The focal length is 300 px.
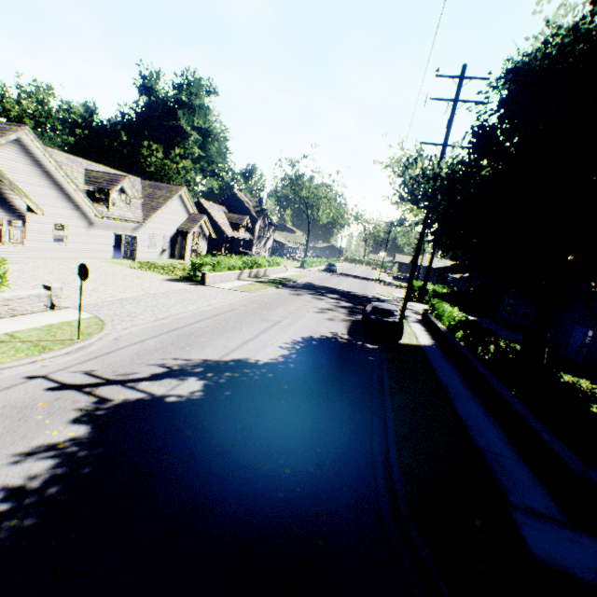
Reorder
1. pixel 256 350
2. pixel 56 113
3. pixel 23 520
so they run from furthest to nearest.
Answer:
pixel 56 113 > pixel 256 350 > pixel 23 520

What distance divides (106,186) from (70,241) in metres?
5.47

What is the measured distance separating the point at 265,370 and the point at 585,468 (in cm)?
756

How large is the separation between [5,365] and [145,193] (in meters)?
28.2

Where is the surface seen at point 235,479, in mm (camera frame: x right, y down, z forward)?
(-1070, 3084, 5074)

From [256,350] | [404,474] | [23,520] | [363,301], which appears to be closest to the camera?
[23,520]

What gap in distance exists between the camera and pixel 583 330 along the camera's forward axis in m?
18.9

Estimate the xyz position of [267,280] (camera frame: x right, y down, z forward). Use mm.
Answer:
(-3064, -1783, 29266)

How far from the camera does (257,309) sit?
17.3m

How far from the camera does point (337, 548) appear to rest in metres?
4.23

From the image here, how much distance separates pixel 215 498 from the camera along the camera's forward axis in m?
4.65

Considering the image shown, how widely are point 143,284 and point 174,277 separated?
4.35 m

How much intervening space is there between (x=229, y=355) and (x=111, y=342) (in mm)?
3648

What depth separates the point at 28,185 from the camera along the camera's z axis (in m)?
18.3

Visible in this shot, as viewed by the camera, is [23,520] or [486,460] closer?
[23,520]

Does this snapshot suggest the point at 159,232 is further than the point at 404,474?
Yes

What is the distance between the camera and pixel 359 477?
18.7ft

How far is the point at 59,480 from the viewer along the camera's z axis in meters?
4.46

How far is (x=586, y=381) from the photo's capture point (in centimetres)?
1486

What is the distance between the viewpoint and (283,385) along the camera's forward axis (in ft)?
28.6

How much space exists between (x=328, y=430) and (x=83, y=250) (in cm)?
2406

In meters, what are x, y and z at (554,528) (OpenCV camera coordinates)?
(4.46, 4.01, 5.20)

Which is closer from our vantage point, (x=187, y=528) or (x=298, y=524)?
(x=187, y=528)
